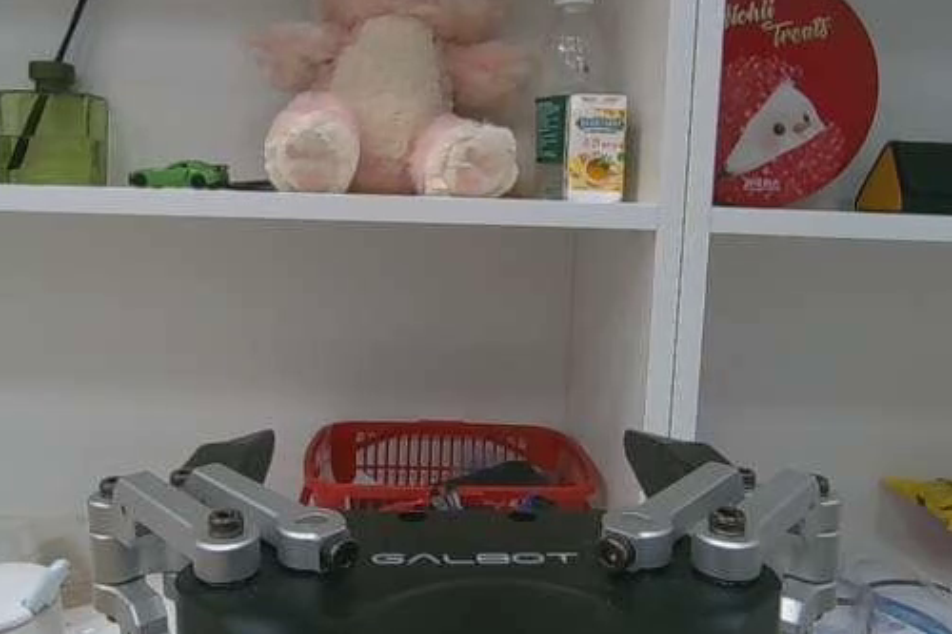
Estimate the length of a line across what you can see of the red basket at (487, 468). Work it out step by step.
Actual size ~ 25.5 cm
Endpoints: (303, 468), (596, 468)
Size in the image = 596 - 303 = 293 px
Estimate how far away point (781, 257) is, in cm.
76.5
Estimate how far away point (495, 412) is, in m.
0.779
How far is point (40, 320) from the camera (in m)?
0.758
